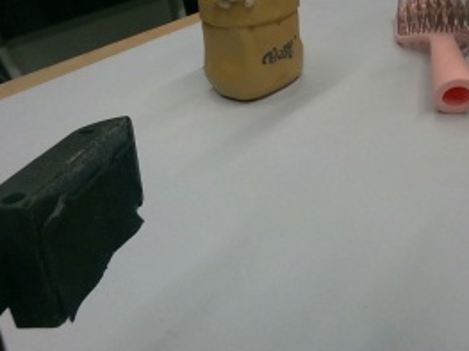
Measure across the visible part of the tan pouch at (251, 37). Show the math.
Actual size ≈ 7.4 cm
Opposite edges: (203, 41), (297, 34)
Size in the image = sqrt((297 - 203)^2 + (41 - 34)^2) = 94 px
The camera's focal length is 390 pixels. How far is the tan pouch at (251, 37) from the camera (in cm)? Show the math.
Distance from the camera = focal length * actual size / size in the image = 390 * 7.4 / 94 = 30.7 cm
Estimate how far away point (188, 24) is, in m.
0.541
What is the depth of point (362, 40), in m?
0.396
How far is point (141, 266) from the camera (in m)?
0.188
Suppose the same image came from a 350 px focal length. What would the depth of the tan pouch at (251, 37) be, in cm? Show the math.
Distance from the camera = focal length * actual size / size in the image = 350 * 7.4 / 94 = 27.6 cm
